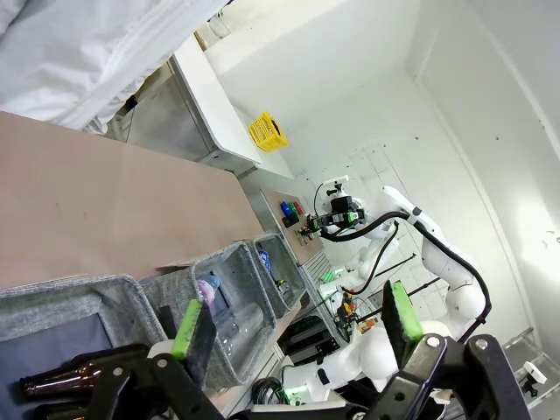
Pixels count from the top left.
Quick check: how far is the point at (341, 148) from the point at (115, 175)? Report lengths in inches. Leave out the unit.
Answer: 135.0
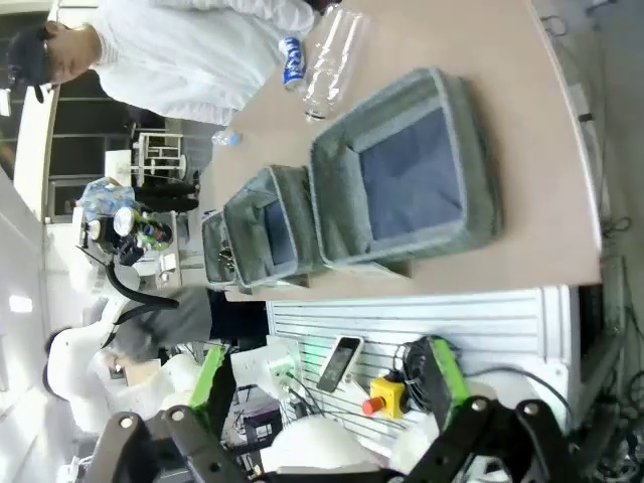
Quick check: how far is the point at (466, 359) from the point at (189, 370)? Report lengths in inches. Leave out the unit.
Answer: 30.3
